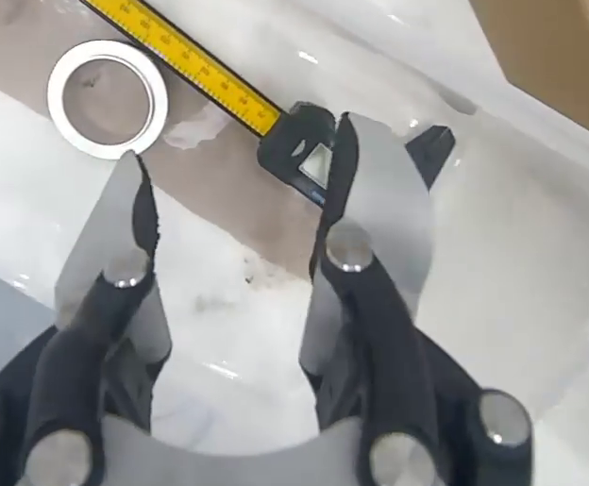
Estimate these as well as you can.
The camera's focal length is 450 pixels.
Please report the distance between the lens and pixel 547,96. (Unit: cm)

18.1 centimetres

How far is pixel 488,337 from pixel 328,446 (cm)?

22.9 centimetres

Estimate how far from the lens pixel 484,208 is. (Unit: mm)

233 millimetres

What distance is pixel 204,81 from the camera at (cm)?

17.7 centimetres

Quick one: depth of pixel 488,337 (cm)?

27.1 centimetres

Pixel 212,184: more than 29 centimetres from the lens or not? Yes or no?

no

